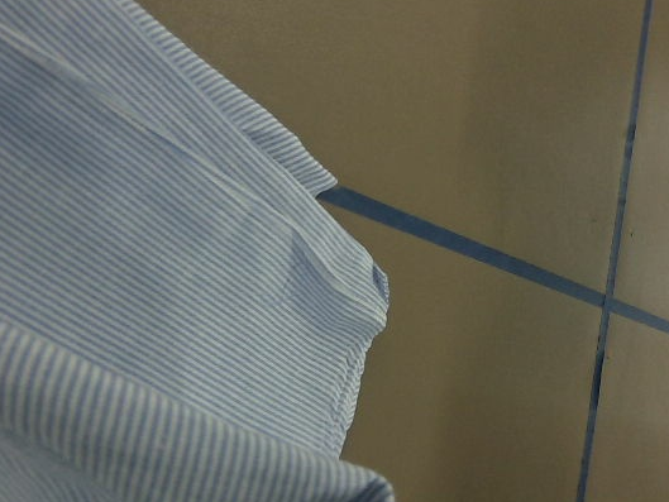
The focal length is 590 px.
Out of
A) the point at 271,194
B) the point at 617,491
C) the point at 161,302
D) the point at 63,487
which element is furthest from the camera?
the point at 617,491

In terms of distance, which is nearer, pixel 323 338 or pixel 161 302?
pixel 161 302

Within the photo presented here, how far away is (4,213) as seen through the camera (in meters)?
0.182

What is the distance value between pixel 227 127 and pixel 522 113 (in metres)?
0.214

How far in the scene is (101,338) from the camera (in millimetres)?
199

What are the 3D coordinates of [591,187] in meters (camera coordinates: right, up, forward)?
(0.181, 0.045, 0.416)

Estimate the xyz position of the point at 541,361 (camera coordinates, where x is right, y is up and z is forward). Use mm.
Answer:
(134, -71, 379)

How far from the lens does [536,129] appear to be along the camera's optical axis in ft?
1.234

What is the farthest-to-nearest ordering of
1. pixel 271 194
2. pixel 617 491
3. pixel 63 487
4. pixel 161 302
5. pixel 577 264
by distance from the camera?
pixel 617 491
pixel 577 264
pixel 271 194
pixel 161 302
pixel 63 487

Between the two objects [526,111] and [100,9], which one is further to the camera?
[526,111]

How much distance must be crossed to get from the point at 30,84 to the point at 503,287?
0.889 feet

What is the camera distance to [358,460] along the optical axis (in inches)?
11.16

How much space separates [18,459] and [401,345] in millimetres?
181

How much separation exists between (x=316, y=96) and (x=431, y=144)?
0.255ft

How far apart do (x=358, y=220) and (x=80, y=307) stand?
0.136 meters

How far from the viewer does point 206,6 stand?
0.237 meters

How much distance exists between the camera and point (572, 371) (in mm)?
401

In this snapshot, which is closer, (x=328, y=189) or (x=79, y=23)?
(x=79, y=23)

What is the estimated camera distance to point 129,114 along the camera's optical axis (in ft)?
0.669

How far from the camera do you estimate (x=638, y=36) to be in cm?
45.7

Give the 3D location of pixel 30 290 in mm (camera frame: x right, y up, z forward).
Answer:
(-96, -12, 186)

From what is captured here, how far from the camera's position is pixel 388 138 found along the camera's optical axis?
298 mm

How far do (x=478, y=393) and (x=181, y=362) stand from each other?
0.192 meters
